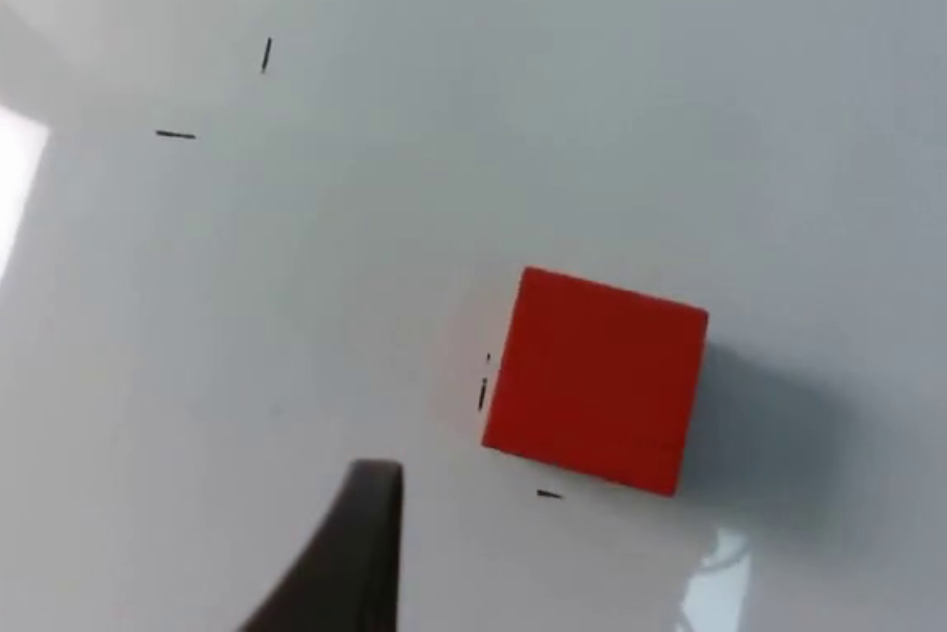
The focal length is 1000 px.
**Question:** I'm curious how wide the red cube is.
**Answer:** 4.8 cm

